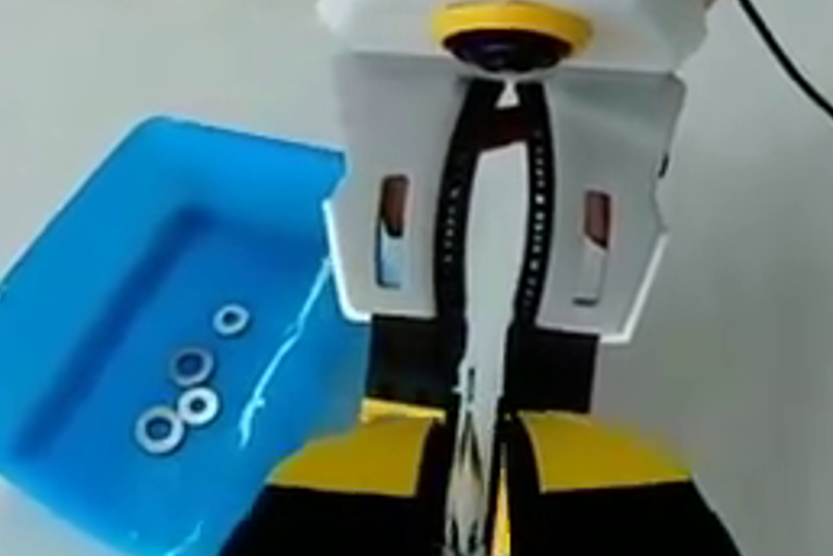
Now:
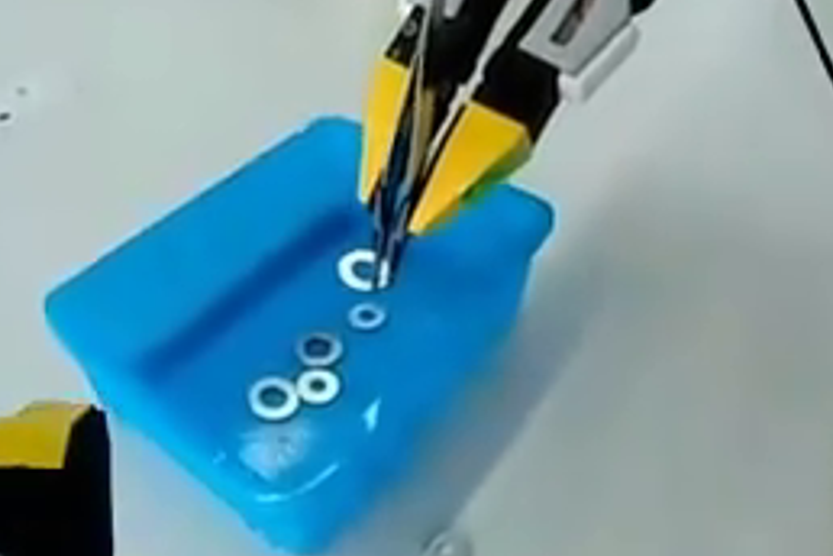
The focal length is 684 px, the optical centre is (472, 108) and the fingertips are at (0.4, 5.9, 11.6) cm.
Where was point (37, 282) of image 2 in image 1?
out of view
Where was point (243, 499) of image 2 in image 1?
[150, 553]
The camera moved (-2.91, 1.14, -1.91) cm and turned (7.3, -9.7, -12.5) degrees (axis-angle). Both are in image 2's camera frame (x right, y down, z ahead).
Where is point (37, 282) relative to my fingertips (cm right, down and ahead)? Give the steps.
Match in image 1: out of view, so can't triangulate
Depth by eye ≈ 26.4 cm
Right of the camera ≈ -20.3 cm
Down from the camera ≈ 8.1 cm
From the fingertips = (right, down, depth) − fingertips = (-20.3, 8.1, 26.4) − (0.4, 5.9, 11.6) = (-20.7, 2.2, 14.8) cm
Between the fingers? no
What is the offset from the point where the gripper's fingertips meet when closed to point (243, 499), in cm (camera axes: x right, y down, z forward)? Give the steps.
Match in image 1: (150, 553)
Lens distortion: too large to triangulate
Depth by eye ≈ 15.4 cm
Right of the camera ≈ -6.1 cm
Down from the camera ≈ 10.5 cm
From the fingertips = (right, down, depth) − fingertips = (-6.1, 10.5, 15.4) − (0.4, 5.9, 11.6) = (-6.5, 4.6, 3.8) cm
Between the fingers? no
